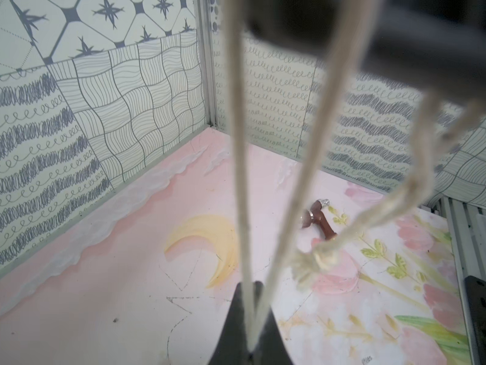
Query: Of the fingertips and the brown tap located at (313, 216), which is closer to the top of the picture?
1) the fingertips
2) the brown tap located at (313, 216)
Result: 2) the brown tap located at (313, 216)
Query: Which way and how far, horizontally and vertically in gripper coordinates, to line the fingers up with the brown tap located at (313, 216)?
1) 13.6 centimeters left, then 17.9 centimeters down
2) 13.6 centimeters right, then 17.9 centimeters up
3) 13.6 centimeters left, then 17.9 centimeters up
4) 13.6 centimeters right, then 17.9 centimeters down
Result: 4) 13.6 centimeters right, then 17.9 centimeters down
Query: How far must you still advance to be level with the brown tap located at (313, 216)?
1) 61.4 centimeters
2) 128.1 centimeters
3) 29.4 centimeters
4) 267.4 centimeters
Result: 3) 29.4 centimeters
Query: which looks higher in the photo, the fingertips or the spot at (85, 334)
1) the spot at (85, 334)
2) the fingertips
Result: 2) the fingertips
